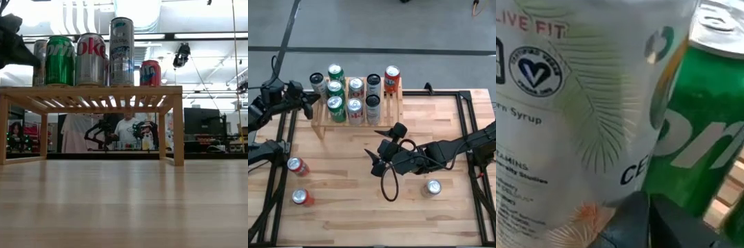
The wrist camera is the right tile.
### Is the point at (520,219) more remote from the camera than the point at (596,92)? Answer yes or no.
yes

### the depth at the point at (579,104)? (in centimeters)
7.7 cm

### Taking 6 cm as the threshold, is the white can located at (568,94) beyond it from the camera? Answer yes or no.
yes

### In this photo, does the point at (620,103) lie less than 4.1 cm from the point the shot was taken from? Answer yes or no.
no

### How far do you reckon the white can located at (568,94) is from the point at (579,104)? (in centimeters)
0.4 cm

